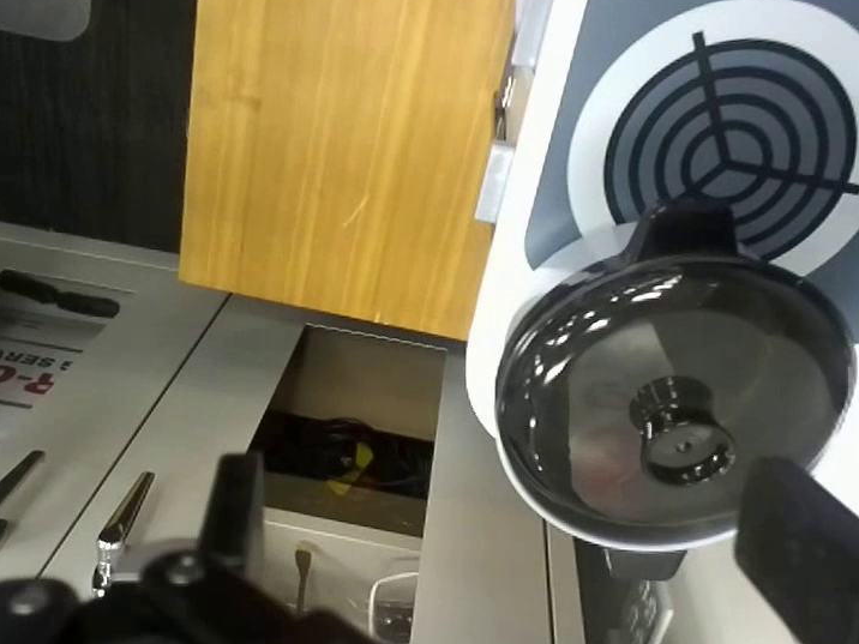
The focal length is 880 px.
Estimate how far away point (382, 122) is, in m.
0.854
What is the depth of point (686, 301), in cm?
28.4
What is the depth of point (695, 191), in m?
0.342
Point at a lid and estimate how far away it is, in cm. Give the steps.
Location: (674, 378)
Endpoints: (533, 502), (798, 277)
Size in the image = √((798 − 533)² + (502 − 277)²) = 348 px
Physical size ≈ 12.2 cm
Depth = focal length × physical size ÷ size in the image = 880 × 12.2 ÷ 348 = 30.9 cm
